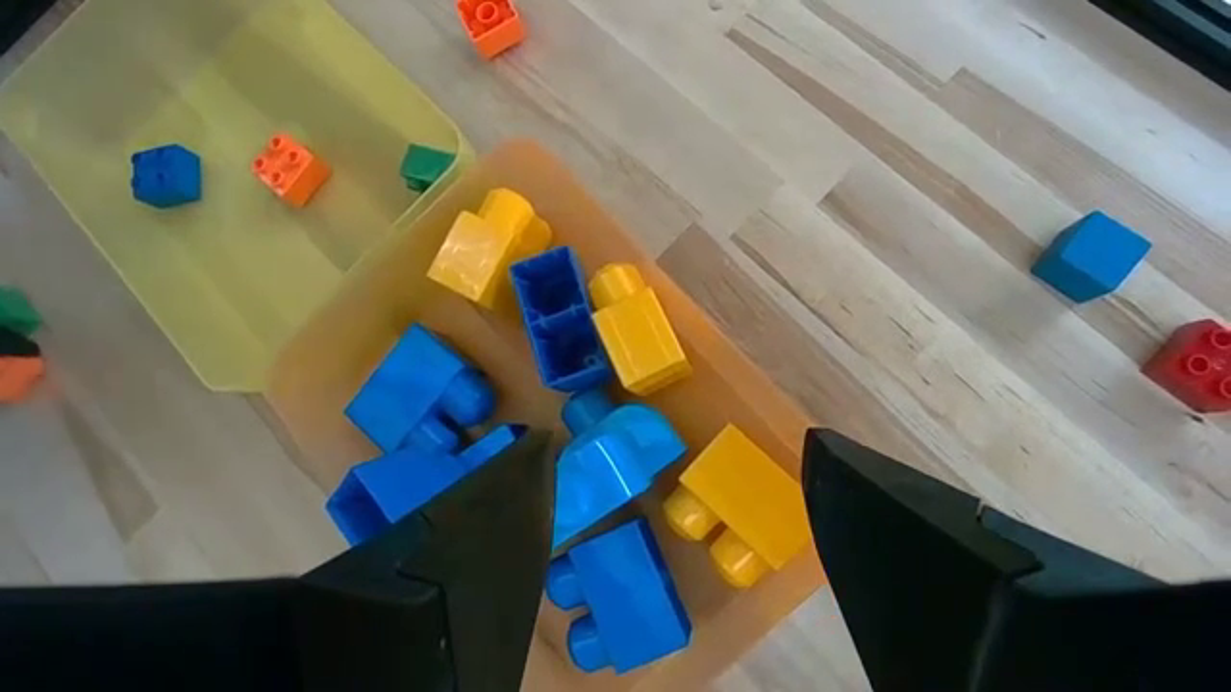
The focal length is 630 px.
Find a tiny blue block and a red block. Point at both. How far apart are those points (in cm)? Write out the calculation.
Tiny blue block: at (164, 181), depth ≈ 39.4 cm
Red block: at (1189, 366), depth ≈ 29.0 cm
Gap across the image ≈ 57.1 cm
Depth gap = 39.4 − 29.0 = 10.4 cm
Distance = √(gap across the image² + depth gap²) = √(57.1² + 10.4²) = 58.0 cm
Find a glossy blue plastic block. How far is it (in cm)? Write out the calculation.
Position in the image: (549, 279)
Edges: (539, 254), (581, 389)
Span in pixels = √((581 − 539)² + (389 − 254)²) = 141 px
Physical span ≈ 6.9 cm
Depth = focal length × physical span ÷ span in pixels = 630 × 6.9 ÷ 141 = 30.8 cm
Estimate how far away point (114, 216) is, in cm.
40.6
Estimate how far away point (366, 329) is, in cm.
34.9
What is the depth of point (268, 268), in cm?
39.7
